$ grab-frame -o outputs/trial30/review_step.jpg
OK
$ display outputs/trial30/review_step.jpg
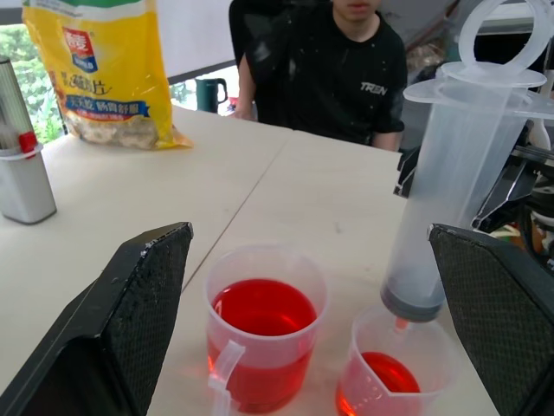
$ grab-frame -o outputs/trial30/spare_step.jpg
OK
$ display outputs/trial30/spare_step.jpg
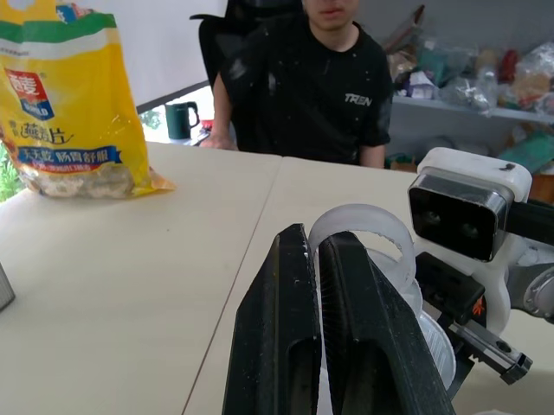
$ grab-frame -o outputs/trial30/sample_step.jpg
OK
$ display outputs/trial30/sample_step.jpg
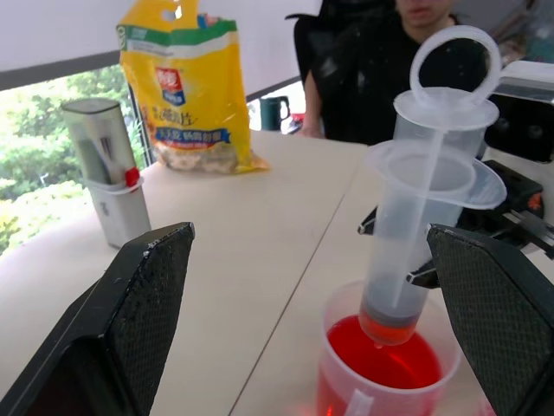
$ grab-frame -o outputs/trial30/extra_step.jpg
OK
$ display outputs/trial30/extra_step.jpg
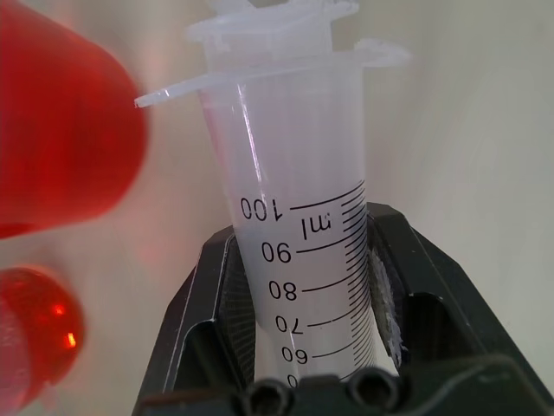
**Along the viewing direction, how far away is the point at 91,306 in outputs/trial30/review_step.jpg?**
approximately 60 mm

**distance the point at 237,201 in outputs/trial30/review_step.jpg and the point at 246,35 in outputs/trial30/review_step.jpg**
approximately 832 mm

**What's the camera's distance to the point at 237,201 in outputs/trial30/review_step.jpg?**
approximately 514 mm

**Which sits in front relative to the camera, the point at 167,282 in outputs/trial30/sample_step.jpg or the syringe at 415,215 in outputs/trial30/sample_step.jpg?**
the point at 167,282 in outputs/trial30/sample_step.jpg

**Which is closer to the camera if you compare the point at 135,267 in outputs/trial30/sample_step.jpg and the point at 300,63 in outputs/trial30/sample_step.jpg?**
the point at 135,267 in outputs/trial30/sample_step.jpg

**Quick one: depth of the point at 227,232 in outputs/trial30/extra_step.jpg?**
approximately 81 mm

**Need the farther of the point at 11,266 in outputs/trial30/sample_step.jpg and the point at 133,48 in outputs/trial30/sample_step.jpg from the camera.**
the point at 133,48 in outputs/trial30/sample_step.jpg

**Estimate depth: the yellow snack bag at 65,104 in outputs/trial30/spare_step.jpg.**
approximately 418 mm

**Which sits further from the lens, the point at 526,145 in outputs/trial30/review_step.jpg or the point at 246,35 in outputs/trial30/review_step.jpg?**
the point at 246,35 in outputs/trial30/review_step.jpg

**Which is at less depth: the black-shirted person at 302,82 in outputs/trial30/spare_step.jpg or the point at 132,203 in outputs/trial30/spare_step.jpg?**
the point at 132,203 in outputs/trial30/spare_step.jpg

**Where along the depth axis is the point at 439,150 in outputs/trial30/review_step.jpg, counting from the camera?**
approximately 154 mm

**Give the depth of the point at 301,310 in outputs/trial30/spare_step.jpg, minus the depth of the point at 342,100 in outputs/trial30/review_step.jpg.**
-962 mm

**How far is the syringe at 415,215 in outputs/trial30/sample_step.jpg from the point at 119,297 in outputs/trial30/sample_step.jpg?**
approximately 127 mm

